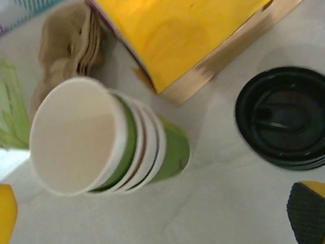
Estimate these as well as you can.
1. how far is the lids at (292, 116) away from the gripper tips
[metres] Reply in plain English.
roughly 0.212 metres
